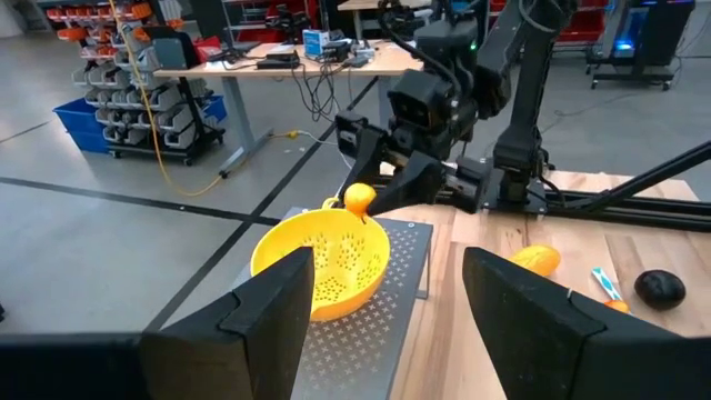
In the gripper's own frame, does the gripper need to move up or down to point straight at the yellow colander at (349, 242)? Down.
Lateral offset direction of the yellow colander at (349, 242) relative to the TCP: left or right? Left.
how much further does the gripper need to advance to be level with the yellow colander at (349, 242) 12.3 in.
